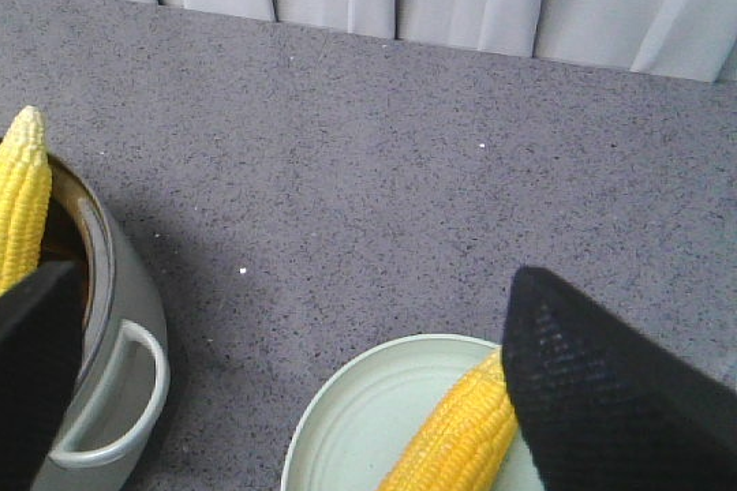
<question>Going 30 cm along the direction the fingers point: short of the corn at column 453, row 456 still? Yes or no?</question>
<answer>no</answer>
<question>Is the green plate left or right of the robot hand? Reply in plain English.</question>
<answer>To grasp the green plate, the jaws have to slide right.</answer>
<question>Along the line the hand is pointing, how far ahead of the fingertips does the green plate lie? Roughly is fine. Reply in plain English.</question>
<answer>The approach depth from the fingertips to the green plate is about 24 cm.</answer>
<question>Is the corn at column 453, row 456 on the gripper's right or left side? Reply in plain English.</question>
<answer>To center on the corn at column 453, row 456, the arm must translate right.</answer>
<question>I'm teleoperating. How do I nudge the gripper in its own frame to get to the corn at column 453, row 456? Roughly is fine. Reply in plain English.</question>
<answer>Using the gripper's own axes, the move from the fingertips to the corn at column 453, row 456 is 9 cm right, 22 cm down and 19 cm forward.</answer>
